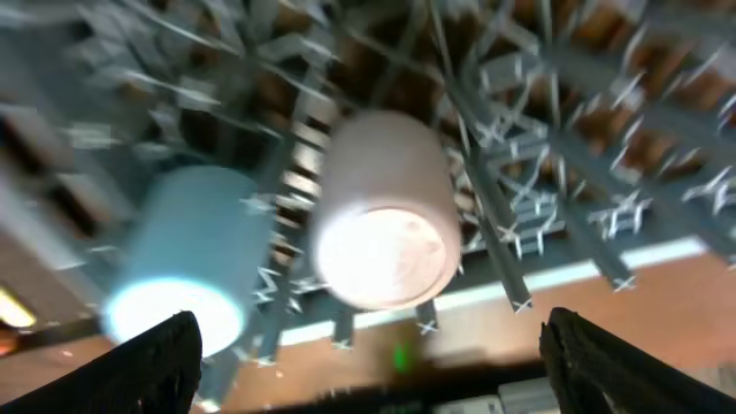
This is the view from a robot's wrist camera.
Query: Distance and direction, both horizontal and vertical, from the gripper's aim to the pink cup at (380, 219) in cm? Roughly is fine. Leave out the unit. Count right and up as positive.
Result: +1, +1
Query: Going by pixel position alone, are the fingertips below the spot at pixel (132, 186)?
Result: yes
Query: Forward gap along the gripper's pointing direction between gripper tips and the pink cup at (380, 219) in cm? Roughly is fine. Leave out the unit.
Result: 5
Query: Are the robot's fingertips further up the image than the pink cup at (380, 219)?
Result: no
